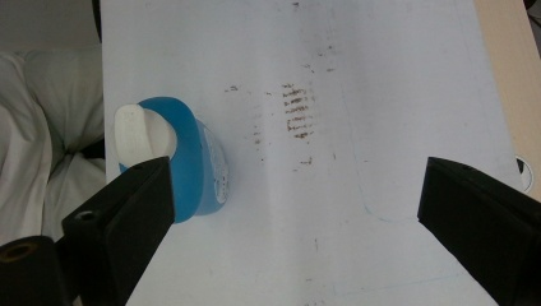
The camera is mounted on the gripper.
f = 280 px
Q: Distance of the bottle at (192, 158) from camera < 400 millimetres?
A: Yes
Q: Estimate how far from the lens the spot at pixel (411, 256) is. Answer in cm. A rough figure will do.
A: Looks like 32 centimetres.
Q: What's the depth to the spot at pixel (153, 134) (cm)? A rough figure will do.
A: The camera is 14 centimetres from the spot at pixel (153, 134).
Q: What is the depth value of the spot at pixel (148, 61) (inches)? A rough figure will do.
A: I'd estimate 14 inches.
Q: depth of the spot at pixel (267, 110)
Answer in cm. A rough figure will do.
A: The spot at pixel (267, 110) sits about 34 centimetres away.
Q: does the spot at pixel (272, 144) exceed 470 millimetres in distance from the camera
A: No
